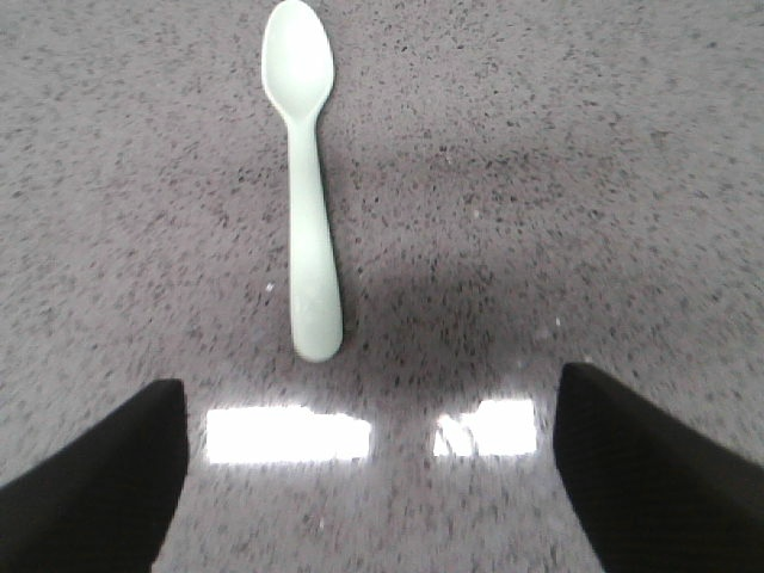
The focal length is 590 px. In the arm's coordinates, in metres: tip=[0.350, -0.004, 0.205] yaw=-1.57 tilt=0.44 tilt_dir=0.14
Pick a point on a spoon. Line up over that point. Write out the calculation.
Spoon: pixel (299, 62)
Spot straight below the gripper: (383, 349)
Error right in the image ≈ -0.038 m
Error up in the image ≈ 0.126 m
Image right, in the arm's axes = (cos(yaw), sin(yaw)) = (cos(-1.57), sin(-1.57)) = (0.001, -1.000)
Image up, in the arm's axes = (-sin(yaw), cos(yaw)) = (1.000, 0.001)
Move = error right × image right + error up × image up = -0.038 × (0.001, -1.000) + 0.126 × (1.000, 0.001) = (0.126, 0.038) m
Target = tip + move = (0.350, -0.004) + (0.126, 0.038) = (0.476, 0.034) m
Distance to move = √(0.126² + 0.038²) = 0.132 m
Lined up before the move (within 0.02 m)? 0.132 ≥ 0.02, so no
